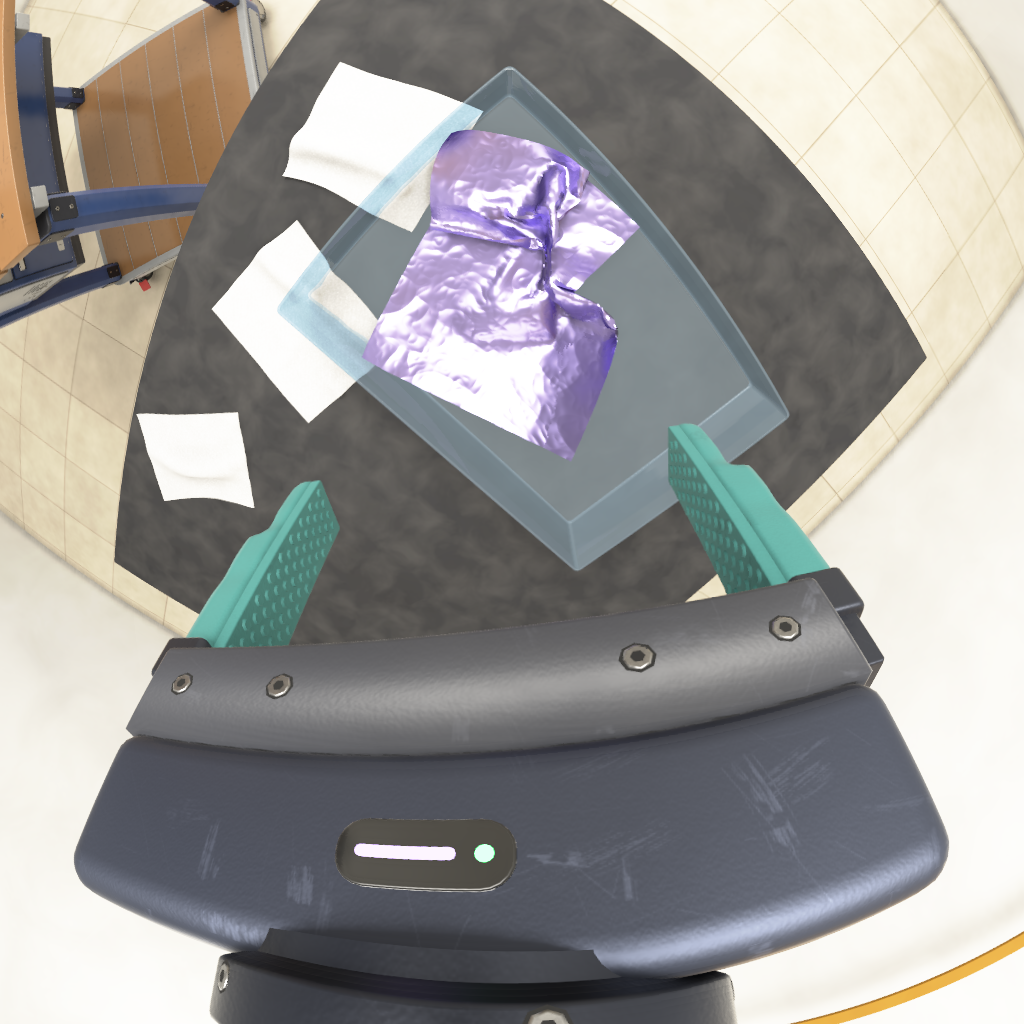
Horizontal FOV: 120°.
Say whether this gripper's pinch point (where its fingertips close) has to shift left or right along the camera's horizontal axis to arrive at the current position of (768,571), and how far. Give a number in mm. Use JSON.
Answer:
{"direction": "right", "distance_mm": 55}

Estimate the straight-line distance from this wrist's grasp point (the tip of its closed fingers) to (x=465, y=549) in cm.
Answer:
47.6

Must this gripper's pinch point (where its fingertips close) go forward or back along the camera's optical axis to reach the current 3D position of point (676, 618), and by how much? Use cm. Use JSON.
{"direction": "back", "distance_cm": 9.0}

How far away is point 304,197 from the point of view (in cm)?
37.9

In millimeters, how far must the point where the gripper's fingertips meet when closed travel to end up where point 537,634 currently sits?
92

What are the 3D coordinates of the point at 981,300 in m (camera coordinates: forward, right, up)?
(0.985, 1.582, 0.712)

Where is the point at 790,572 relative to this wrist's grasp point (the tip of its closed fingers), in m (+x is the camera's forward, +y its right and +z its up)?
(-0.071, 0.058, -0.022)

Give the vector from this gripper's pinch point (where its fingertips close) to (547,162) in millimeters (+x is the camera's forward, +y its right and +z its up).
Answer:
(212, 38, 307)

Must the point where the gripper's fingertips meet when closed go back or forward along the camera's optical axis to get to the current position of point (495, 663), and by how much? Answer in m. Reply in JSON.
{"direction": "back", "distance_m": 0.091}

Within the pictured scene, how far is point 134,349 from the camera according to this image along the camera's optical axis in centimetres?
111.7

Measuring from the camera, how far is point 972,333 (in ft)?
3.46

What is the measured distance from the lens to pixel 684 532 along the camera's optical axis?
0.61m

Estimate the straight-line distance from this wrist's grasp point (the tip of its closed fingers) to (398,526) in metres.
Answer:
0.47

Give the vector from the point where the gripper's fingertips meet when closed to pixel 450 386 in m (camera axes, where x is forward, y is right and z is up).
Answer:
(0.321, -0.055, 0.115)

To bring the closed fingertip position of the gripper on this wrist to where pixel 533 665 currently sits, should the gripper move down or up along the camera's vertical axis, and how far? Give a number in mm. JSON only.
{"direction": "down", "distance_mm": 30}

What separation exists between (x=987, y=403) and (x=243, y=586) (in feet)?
6.09

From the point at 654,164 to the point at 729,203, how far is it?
8.5cm

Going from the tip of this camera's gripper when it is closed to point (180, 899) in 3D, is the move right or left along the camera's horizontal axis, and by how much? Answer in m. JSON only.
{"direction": "left", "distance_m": 0.032}

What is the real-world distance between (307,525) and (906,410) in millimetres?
1798

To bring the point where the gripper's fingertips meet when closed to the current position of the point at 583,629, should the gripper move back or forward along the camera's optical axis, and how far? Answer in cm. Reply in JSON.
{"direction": "back", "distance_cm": 8.8}
